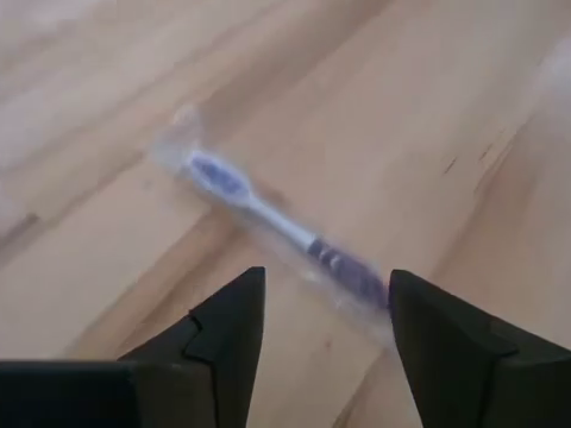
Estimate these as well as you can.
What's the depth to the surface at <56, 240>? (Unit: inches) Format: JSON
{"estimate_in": 6.3}
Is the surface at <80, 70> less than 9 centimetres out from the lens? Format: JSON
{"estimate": false}
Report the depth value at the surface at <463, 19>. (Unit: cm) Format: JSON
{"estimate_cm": 25.1}
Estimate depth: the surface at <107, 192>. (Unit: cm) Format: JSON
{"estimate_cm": 17.1}
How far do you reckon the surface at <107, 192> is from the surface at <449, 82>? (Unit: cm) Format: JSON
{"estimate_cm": 19.4}
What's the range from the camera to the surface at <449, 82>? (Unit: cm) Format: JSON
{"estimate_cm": 22.3}
